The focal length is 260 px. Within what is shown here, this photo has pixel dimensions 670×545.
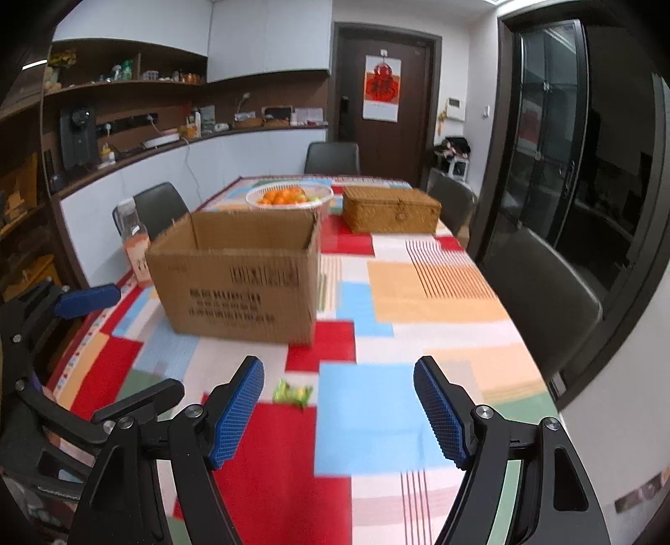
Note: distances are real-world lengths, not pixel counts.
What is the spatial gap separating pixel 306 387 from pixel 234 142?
2.17 metres

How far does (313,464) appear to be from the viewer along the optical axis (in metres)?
0.23

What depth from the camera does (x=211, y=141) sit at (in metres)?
1.61

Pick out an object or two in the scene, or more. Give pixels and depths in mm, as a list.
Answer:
- small green-yellow snack packet (292, 393): 289 mm
- open brown cardboard box (235, 273): 283 mm
- patchwork tablecloth (369, 294): 470 mm

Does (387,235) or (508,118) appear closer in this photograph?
(387,235)

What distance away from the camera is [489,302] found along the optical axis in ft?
1.50

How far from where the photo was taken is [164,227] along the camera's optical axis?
0.87m

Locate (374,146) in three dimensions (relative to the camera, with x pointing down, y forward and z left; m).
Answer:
(-1.399, 2.261, -0.348)

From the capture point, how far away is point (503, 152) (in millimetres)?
1453

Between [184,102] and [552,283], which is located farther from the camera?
[184,102]

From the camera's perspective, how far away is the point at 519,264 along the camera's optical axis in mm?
541

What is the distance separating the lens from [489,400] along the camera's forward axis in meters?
0.29

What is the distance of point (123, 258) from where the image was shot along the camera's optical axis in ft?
3.01

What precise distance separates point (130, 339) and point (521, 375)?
0.66 m

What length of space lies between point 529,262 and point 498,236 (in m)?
1.49

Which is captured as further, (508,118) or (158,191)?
(508,118)

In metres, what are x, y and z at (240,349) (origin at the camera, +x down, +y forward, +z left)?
(0.089, 0.352, 0.143)

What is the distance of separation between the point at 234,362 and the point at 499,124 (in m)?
2.12
